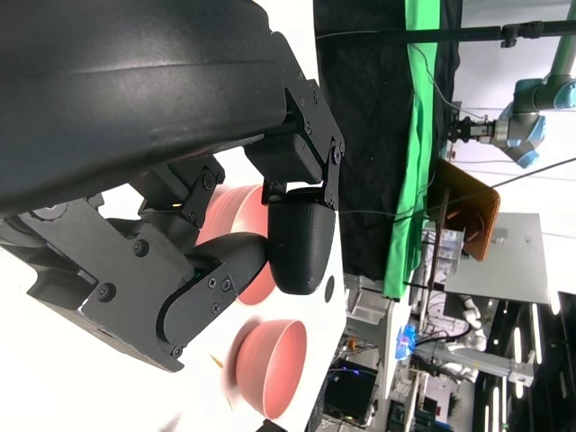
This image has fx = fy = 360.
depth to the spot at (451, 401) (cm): 426.7
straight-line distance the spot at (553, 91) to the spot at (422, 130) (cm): 49.1
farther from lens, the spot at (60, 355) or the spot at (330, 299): spot at (330, 299)
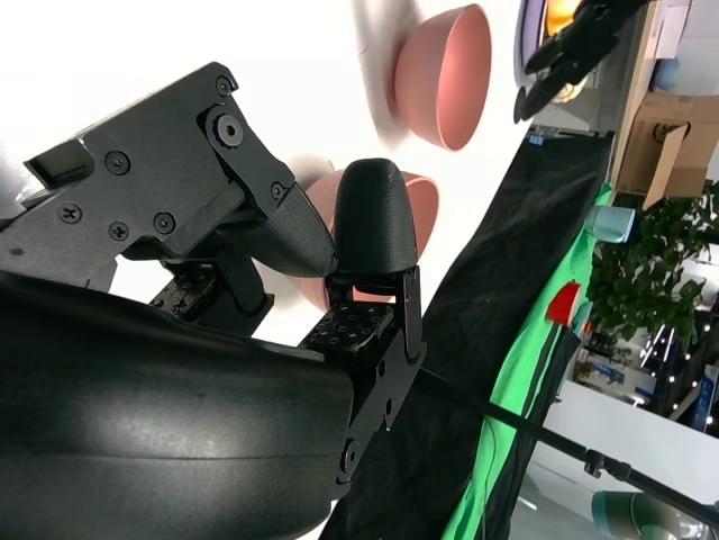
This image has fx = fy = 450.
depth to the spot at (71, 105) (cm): 19.0
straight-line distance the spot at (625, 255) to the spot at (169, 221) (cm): 289.6
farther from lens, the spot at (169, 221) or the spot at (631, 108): spot at (631, 108)
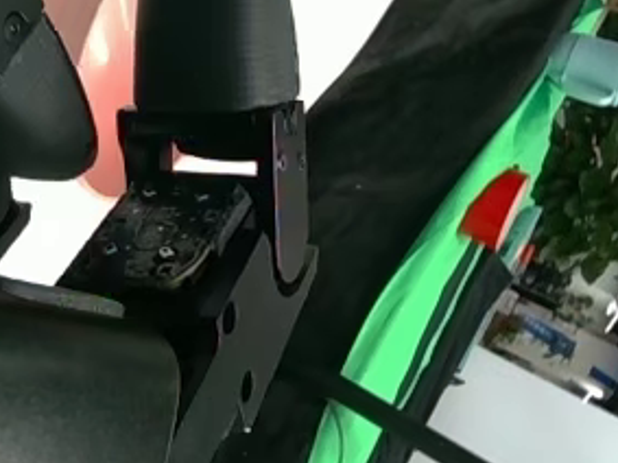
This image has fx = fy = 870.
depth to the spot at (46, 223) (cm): 40.5
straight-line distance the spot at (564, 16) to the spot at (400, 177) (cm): 26.4
